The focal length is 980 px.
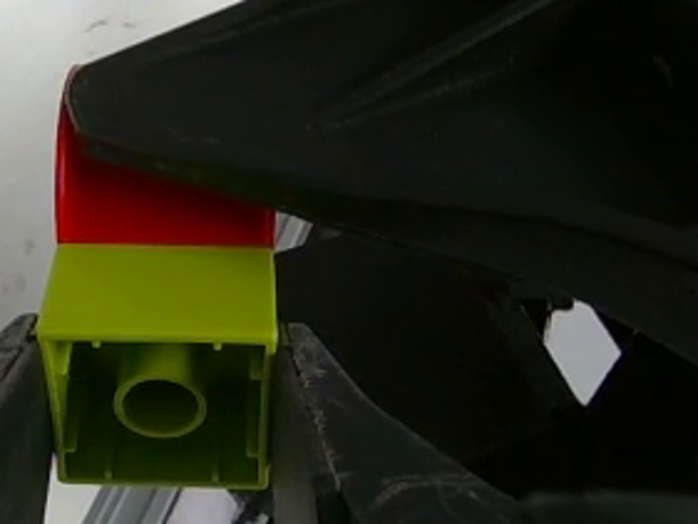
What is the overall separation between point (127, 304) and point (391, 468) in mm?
54

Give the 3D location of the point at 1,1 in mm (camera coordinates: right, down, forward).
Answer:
(-133, -101, 357)

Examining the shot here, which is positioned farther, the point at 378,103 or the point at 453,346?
the point at 453,346

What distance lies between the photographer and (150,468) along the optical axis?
141mm

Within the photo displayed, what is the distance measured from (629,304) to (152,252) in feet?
0.210

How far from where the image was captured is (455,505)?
0.080 m

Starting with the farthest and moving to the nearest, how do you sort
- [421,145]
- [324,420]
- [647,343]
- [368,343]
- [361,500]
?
1. [368,343]
2. [647,343]
3. [421,145]
4. [324,420]
5. [361,500]

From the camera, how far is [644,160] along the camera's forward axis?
13.1 cm

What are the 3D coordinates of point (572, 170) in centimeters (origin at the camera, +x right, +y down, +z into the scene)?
(2.8, -1.2, 13.0)

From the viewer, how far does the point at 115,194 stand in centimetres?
13.9

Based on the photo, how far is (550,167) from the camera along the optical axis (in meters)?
0.130

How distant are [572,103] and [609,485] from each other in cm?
8.2

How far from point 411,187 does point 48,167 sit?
11.48 inches

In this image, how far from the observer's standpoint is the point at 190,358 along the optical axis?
0.134 metres

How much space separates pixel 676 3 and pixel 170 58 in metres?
0.067

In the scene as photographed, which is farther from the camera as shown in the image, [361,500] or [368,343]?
[368,343]

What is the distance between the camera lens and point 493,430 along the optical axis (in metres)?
0.188

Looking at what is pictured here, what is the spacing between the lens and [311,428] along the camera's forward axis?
0.100 meters

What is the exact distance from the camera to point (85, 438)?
141mm

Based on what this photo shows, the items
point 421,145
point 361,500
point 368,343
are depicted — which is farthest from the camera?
point 368,343

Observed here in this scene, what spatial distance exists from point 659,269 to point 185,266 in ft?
0.202

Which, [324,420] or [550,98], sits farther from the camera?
[550,98]

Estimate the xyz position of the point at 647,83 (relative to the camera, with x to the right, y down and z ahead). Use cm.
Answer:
(3.9, -2.4, 13.5)
